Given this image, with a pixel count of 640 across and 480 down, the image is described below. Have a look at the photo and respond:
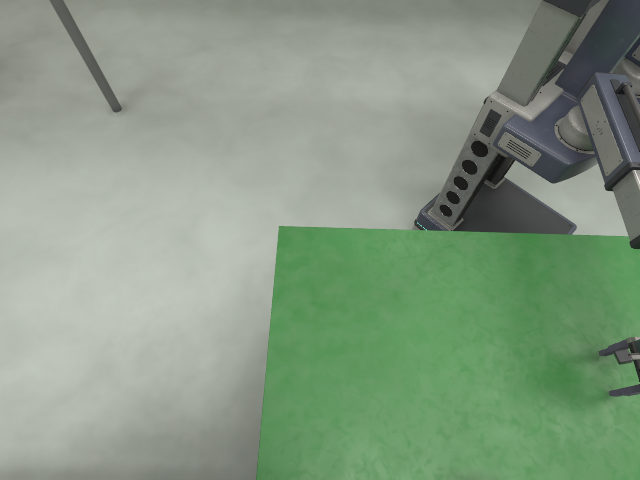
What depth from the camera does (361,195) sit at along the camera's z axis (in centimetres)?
212.5

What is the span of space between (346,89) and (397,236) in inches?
70.70

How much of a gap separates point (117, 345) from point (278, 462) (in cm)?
120.1

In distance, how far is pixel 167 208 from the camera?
205.5 centimetres

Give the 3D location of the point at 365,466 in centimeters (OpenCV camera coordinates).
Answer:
(9.7, 48.1, 80.1)

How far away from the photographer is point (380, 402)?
865mm

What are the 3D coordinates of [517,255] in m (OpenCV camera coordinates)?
(0.556, 0.044, 1.063)

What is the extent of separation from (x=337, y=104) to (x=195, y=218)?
1.199 meters

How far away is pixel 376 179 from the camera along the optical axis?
2.184m

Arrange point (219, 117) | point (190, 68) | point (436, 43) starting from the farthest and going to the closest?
point (436, 43) > point (190, 68) > point (219, 117)

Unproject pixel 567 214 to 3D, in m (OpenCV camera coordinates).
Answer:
(1.368, -0.141, 2.087)

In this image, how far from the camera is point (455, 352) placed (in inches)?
36.40

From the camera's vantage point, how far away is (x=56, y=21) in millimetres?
2892

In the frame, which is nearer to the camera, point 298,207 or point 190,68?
point 298,207

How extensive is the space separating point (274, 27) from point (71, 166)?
178.2cm

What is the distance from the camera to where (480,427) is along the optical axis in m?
0.843

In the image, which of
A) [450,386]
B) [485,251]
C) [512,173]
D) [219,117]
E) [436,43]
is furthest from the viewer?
[436,43]

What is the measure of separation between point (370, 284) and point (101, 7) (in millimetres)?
3362

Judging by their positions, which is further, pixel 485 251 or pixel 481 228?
pixel 481 228

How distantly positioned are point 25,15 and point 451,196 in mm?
3498

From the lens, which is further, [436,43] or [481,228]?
[436,43]

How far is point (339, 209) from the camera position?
6.805 feet

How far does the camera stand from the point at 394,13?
3.036 meters
